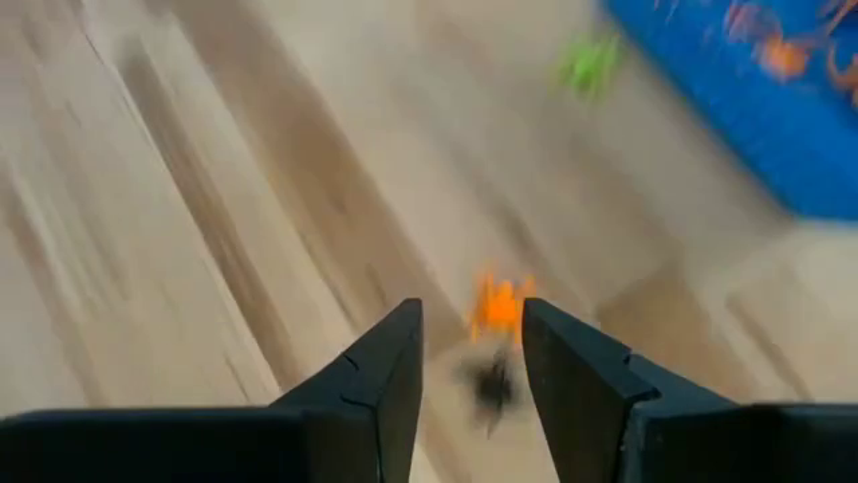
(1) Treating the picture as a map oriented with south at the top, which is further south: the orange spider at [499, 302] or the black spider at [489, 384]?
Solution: the orange spider
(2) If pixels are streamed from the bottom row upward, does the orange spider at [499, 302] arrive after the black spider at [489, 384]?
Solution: yes
